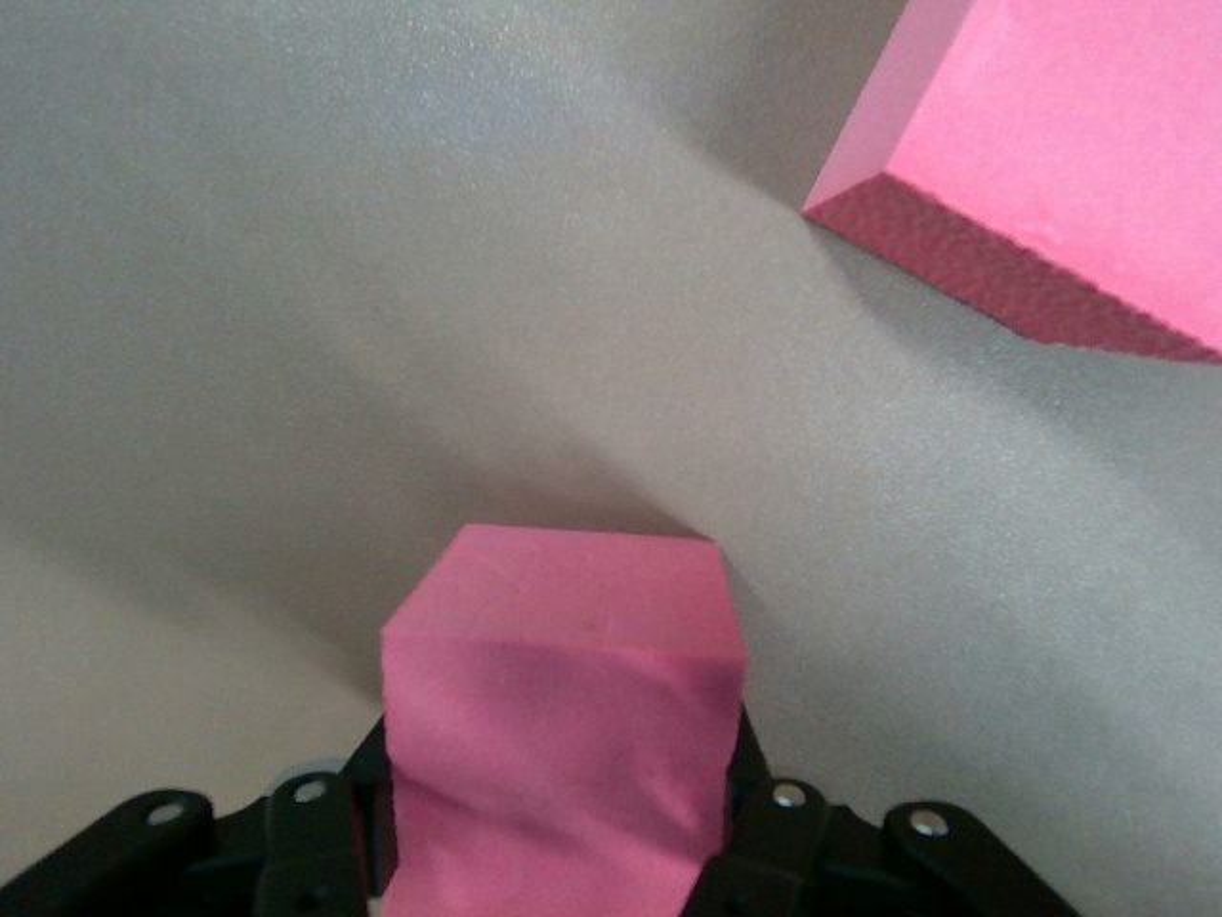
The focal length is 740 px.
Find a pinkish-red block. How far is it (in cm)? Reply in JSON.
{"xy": [566, 667], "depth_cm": 11.8}
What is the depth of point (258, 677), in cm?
18.6
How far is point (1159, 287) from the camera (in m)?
0.102
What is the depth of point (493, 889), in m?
0.126
